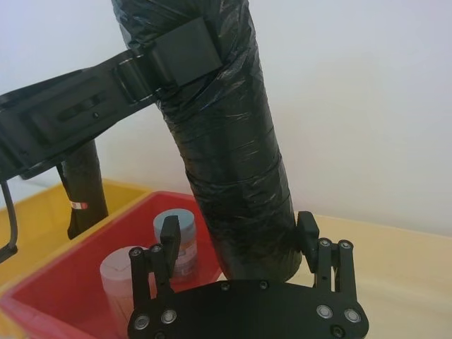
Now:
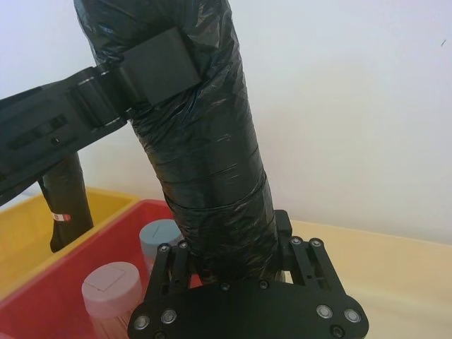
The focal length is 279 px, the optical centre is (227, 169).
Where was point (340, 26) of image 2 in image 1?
[352, 20]
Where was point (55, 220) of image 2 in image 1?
[73, 208]
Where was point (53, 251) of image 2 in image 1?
[70, 237]
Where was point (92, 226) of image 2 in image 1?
[107, 215]
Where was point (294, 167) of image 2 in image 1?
[304, 160]
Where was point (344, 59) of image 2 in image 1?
[356, 53]
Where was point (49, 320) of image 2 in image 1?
[67, 300]
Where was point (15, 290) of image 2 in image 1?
[37, 269]
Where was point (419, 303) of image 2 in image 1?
[429, 296]
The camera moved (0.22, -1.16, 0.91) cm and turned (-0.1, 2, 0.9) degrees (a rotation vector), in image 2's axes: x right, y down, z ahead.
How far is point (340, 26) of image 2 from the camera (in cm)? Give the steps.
Match in image 1: (352, 20)
Lens distortion: small
Corrected for the turn = (352, 20) rotated by (0.1, -2, -0.9) degrees = (338, 20)
Parallax in y = 20 - 26 = -6 px, too small to triangulate
Estimated depth: about 28.9 cm
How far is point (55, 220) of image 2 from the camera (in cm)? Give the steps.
Match in image 1: (73, 208)
Lens distortion: small
Corrected for the turn = (73, 208) rotated by (0.1, -2, -0.9) degrees = (61, 211)
Parallax in y = 211 - 220 = -9 px, too small to triangulate
Estimated depth: about 37.3 cm
